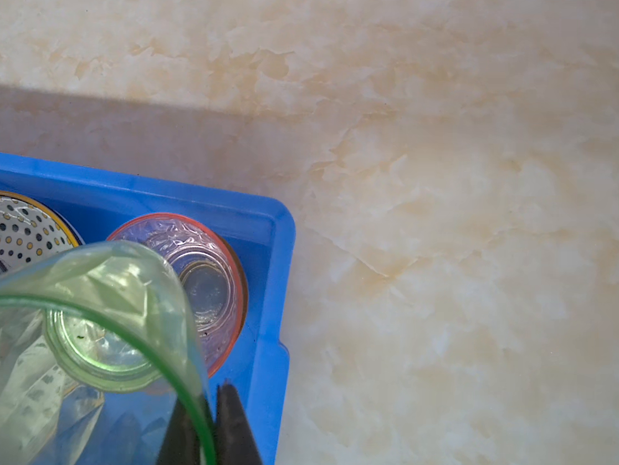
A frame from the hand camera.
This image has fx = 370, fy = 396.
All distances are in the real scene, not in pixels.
The distance from the spot at pixel x=312, y=216 to the spot at pixel x=607, y=105 is 10 inches.
Judging by eye, the spot at pixel x=385, y=187 is 13 inches from the camera.
In camera coordinates, the spot at pixel x=310, y=223 has a depth of 13 inches.
The z-distance from the camera to the spot at pixel x=339, y=151 is 13 inches.
Looking at the spot at pixel x=12, y=217 and the spot at pixel x=569, y=370, the one further back is the spot at pixel x=569, y=370.
Seen from the camera, the spot at pixel x=312, y=216 lies at a depth of 13 inches.
The estimated depth of the spot at pixel x=607, y=105 from the camera is 14 inches.
Taking depth into account, the spot at pixel x=339, y=151 and the spot at pixel x=12, y=217 are 11 inches apart.
